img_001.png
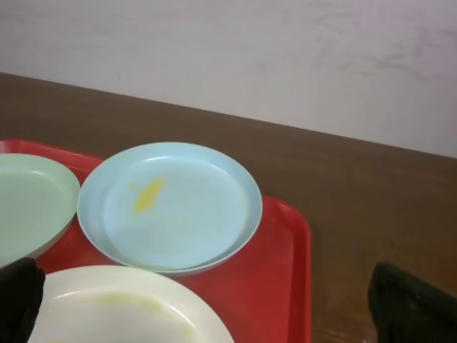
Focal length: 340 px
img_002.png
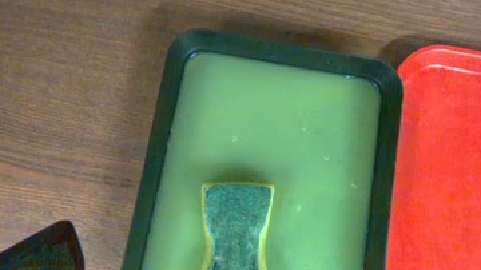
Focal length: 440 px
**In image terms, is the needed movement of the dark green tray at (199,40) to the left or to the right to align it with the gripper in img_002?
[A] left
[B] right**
B

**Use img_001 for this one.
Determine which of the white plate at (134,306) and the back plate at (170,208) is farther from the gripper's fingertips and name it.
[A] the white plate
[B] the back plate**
B

